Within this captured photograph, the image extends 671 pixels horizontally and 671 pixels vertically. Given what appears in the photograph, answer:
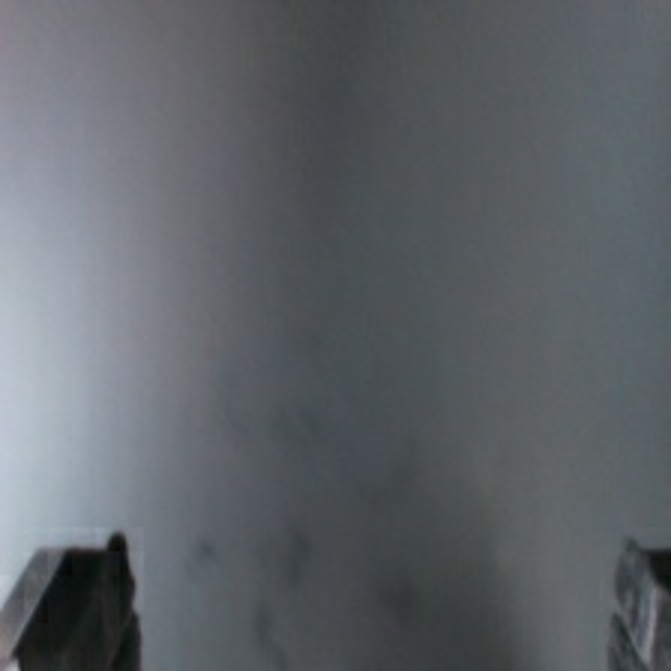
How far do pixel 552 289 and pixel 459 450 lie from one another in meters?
0.05

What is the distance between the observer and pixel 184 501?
189 millimetres

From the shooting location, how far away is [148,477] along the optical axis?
0.610 feet

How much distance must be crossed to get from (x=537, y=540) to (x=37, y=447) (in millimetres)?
198

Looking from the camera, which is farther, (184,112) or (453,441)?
(453,441)

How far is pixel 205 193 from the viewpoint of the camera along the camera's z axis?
160 millimetres

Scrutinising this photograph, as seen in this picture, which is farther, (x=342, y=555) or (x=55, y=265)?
(x=342, y=555)

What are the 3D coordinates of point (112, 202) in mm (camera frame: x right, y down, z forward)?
(-77, -24, 161)

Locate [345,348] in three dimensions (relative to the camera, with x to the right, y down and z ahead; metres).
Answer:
(0.002, 0.004, 0.174)

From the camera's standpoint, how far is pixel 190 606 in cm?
20.1

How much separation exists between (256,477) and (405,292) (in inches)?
2.82

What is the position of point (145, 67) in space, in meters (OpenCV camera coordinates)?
(-0.062, -0.047, 0.151)

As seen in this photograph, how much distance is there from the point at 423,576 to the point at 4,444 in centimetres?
16.8

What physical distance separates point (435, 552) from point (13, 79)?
178 millimetres

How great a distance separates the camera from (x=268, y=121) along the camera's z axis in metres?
0.15

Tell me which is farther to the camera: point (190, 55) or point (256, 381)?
point (256, 381)

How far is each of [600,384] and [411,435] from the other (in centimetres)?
7.1

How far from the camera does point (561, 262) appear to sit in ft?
0.55

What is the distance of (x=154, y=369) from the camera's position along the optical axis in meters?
0.17

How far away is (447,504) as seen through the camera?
0.621 ft

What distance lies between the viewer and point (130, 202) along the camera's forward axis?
6.32 inches
